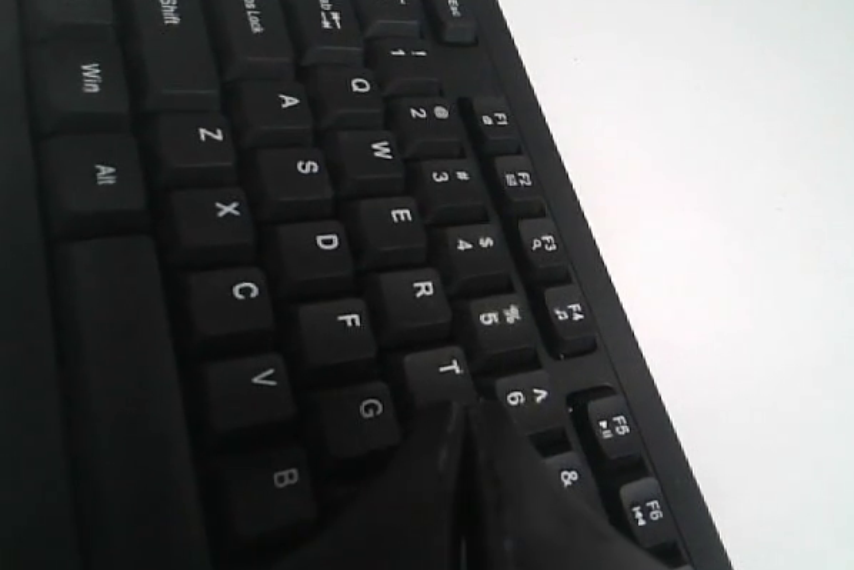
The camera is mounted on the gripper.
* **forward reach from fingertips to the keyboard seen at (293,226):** 0.05 metres.
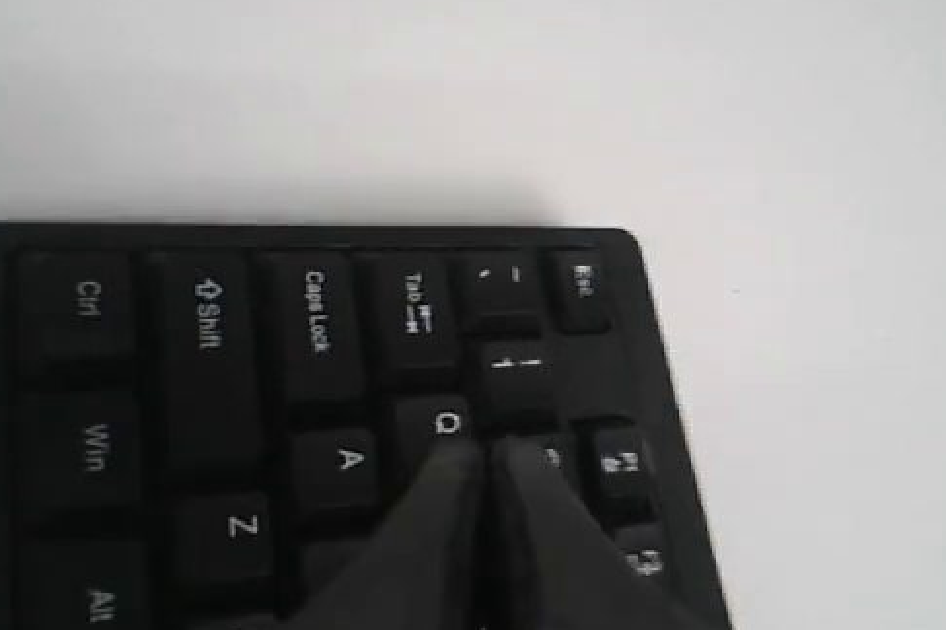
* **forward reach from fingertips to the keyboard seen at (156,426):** 0.04 metres.
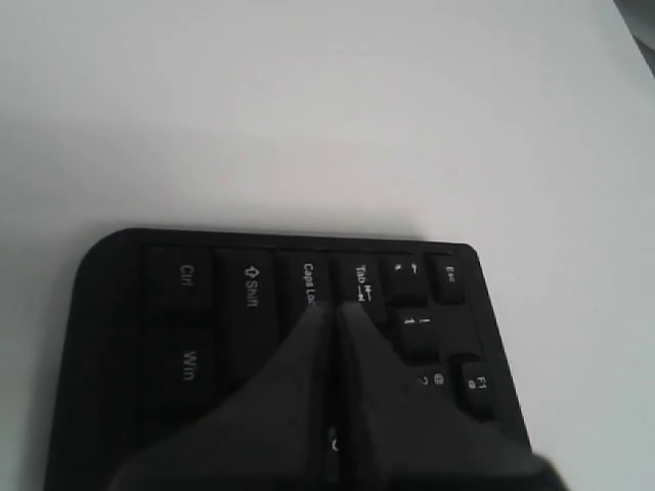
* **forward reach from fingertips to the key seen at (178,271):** 0.03 metres.
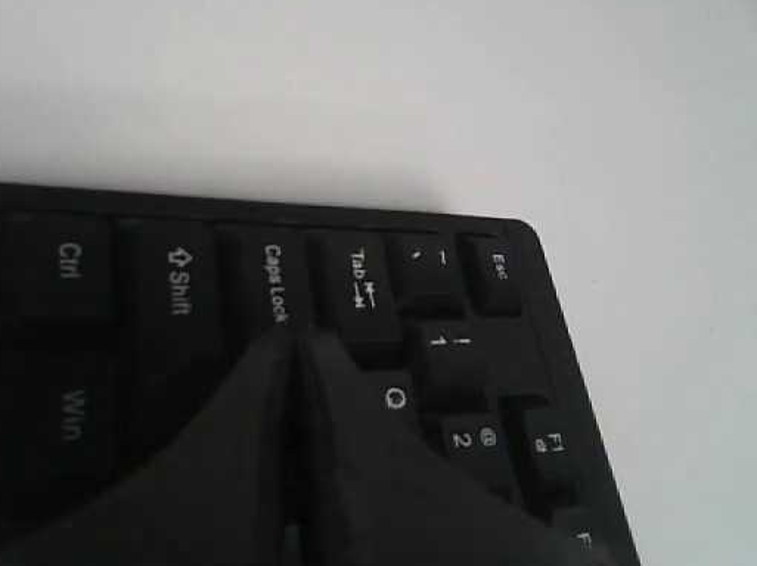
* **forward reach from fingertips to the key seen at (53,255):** 0.01 metres.
